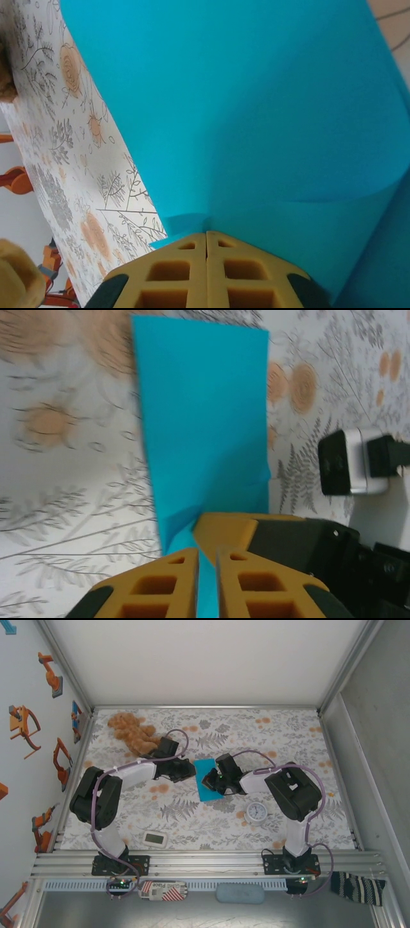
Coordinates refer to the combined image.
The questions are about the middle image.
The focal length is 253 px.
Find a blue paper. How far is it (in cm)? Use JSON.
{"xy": [205, 419], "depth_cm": 14.6}
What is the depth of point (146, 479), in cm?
13.1
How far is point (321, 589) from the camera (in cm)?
6.1
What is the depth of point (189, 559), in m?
0.079
